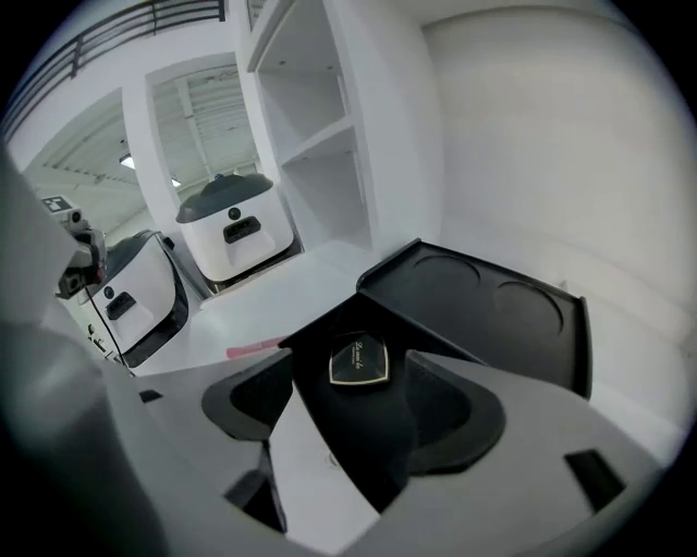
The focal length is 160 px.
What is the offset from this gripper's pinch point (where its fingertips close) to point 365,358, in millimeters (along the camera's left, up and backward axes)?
(-24, -37, -58)

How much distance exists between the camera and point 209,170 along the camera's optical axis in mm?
3261

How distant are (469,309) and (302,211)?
1.326 feet

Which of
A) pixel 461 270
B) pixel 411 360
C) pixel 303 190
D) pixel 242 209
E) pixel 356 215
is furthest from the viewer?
pixel 242 209

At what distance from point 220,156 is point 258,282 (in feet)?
18.138

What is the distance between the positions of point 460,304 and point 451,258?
8.4 cm

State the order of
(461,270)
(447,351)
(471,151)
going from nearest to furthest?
(447,351), (461,270), (471,151)

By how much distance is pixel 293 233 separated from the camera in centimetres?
87.7

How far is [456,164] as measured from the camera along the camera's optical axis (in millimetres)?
260

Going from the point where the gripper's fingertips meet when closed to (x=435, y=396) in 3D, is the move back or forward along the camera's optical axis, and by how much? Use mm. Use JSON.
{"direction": "back", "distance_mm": 51}

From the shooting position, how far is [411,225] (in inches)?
9.94

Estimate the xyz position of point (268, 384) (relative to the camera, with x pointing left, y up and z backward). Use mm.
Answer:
(36, -50, -62)

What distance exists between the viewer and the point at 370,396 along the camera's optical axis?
0.476ft

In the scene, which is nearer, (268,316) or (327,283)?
(268,316)

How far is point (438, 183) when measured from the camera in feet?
0.899

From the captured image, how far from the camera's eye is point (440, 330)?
5.06 inches

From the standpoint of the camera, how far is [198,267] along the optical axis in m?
0.633

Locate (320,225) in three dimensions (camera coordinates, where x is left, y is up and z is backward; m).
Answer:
(0.079, 0.136, -0.448)

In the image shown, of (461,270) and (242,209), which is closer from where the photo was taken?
(461,270)

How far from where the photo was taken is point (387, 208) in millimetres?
204

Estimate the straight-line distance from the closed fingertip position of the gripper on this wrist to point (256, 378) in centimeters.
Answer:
6.1

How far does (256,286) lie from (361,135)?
0.377 metres

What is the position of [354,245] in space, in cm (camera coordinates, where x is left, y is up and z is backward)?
(-1.4, 7.6, -42.7)

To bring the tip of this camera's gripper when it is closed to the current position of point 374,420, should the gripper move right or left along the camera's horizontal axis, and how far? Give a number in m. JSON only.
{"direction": "right", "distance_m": 0.031}

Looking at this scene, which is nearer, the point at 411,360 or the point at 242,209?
the point at 411,360

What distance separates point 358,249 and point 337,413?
1.107 ft
